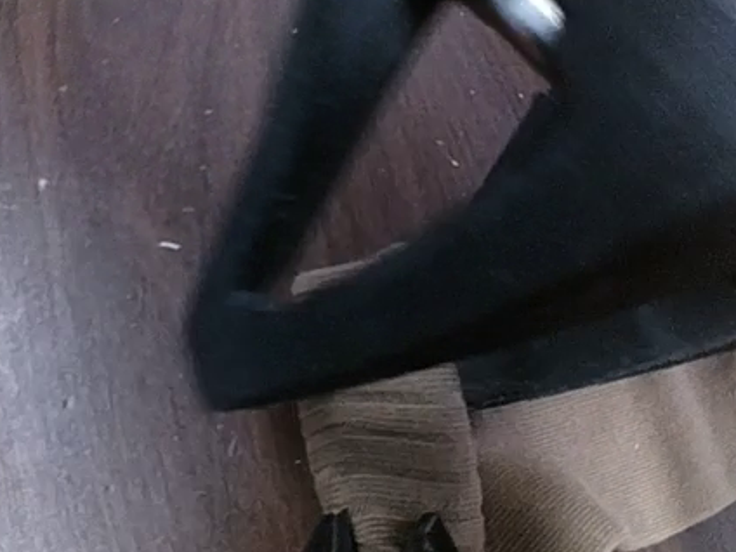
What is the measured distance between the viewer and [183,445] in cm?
10.6

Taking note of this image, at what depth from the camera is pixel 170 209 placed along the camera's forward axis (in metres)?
0.12

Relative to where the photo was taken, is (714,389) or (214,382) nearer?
(214,382)

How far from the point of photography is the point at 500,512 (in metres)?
0.12

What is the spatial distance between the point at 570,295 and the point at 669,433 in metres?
0.12

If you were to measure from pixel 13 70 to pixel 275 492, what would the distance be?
4.74 inches

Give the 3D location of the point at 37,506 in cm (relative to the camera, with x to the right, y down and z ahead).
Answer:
(-6.1, 4.4, 9.2)

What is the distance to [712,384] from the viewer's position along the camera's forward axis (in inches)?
5.79

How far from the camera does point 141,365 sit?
0.11 m

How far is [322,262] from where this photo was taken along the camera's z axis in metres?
0.13

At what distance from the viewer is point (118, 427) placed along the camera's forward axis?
103mm

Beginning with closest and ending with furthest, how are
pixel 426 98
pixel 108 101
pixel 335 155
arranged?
1. pixel 335 155
2. pixel 108 101
3. pixel 426 98

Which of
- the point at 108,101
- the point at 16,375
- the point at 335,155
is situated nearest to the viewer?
the point at 335,155

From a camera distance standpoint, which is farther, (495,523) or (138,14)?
(138,14)

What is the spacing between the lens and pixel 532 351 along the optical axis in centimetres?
10.2

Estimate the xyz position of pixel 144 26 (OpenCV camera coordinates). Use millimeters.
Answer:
(-62, -67, 144)

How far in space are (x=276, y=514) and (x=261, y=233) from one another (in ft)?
0.19

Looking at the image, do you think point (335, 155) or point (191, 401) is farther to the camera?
point (191, 401)

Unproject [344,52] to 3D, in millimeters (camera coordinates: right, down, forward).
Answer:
(-3, -27, 67)

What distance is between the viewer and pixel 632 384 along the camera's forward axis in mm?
139

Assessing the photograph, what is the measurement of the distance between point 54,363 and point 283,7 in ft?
0.39

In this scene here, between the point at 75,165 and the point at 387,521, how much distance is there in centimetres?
10.0

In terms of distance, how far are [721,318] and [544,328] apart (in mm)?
55
